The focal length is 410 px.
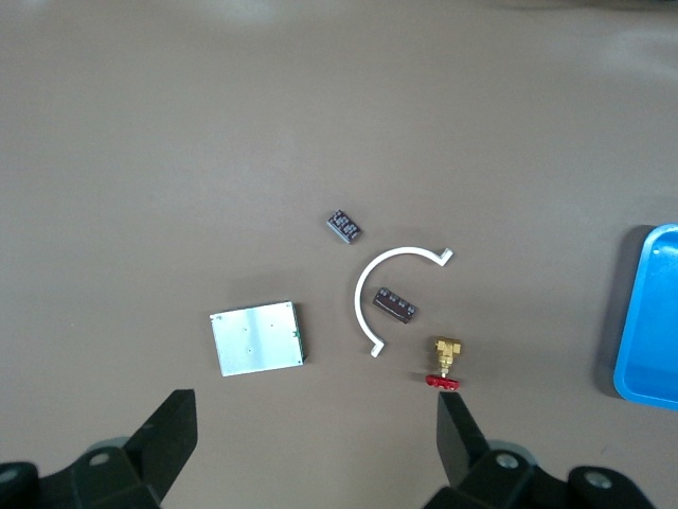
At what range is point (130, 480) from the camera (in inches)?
3.68

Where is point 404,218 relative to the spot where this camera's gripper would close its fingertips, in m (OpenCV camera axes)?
(0.105, -0.124, 0.469)

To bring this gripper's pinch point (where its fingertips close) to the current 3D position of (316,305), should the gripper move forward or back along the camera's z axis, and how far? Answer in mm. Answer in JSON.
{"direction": "forward", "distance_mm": 488}

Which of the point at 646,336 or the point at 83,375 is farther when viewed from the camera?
the point at 83,375

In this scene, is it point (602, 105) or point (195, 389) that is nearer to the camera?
point (602, 105)

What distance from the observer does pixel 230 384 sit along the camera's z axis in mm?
671

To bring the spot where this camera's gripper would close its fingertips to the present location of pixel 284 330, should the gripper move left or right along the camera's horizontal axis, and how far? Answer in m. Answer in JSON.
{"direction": "left", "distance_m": 0.077}

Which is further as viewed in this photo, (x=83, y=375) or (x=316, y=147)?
(x=83, y=375)

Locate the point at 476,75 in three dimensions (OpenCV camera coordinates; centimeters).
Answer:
(20.1, -27.4, 61.2)

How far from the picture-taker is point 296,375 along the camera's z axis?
0.66 m

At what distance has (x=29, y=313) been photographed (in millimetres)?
689

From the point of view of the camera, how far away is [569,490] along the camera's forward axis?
98mm

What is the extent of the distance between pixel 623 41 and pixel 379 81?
14.04 inches

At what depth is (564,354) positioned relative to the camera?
0.63 m

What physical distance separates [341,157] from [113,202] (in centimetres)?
37.9

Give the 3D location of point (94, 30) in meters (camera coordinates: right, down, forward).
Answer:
(-0.397, -0.366, 0.652)

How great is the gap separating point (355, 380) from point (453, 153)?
15.14 inches

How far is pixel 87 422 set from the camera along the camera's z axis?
2.276 ft

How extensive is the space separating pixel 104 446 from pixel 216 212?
0.57 metres

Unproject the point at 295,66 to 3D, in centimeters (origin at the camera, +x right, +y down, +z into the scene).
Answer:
(-7.3, -29.7, 63.2)

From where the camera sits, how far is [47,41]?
659mm

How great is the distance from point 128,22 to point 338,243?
48.5 centimetres

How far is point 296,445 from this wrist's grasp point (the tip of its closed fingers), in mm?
563

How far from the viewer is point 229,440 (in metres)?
0.68

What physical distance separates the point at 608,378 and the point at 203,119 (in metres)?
0.75
